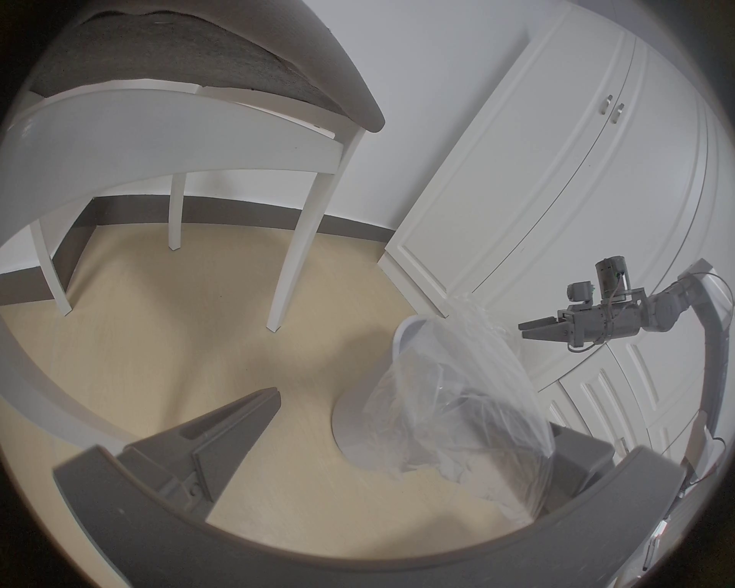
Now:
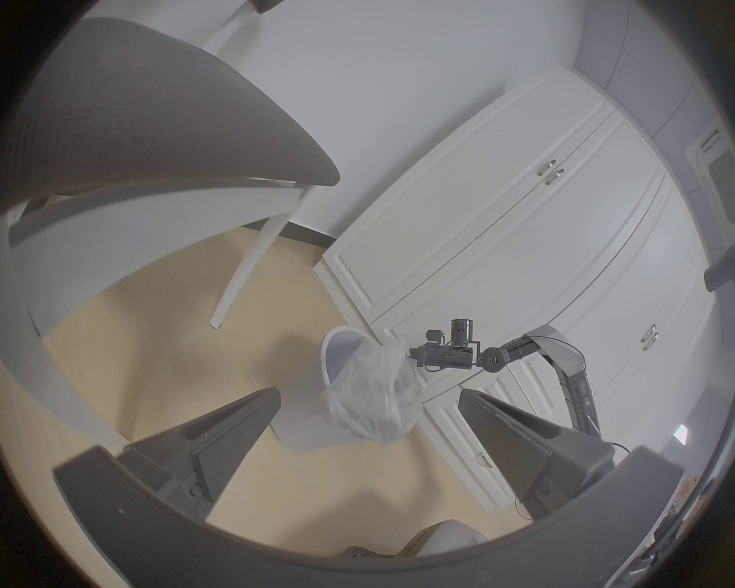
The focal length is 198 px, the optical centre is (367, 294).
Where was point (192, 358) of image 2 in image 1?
[246, 365]
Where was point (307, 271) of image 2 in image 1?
[371, 268]
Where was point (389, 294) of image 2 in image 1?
[467, 278]
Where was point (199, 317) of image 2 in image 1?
[255, 321]
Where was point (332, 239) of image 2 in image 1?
[392, 231]
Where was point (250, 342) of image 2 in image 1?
[312, 344]
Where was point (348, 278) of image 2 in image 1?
[417, 267]
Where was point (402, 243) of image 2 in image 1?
[472, 217]
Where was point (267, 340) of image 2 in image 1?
[332, 341]
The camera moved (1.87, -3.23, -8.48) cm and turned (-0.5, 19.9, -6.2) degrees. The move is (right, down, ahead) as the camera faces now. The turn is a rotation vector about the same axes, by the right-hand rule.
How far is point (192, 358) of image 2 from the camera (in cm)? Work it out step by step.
Same point in image 1: (246, 365)
Lens distortion: too large to triangulate
Depth by eye ≈ 32.0 cm
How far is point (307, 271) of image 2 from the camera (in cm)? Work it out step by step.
Same point in image 1: (371, 268)
Lens distortion: small
With the camera's turn undone = (371, 268) rotated by (0.5, -19.9, 6.2) degrees = (303, 262)
Disparity in y = 262 - 271 = -9 px, too small to triangulate
Depth by eye ≈ 90.4 cm
